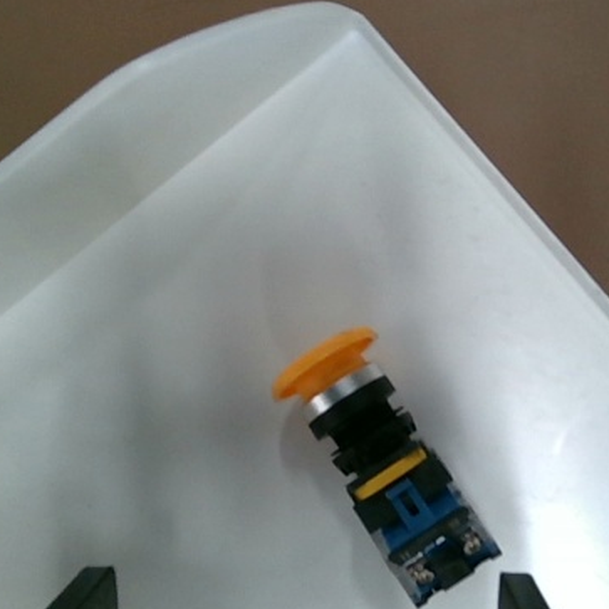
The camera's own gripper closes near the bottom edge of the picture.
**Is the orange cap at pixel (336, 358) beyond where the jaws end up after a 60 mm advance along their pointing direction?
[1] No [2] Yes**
[1]

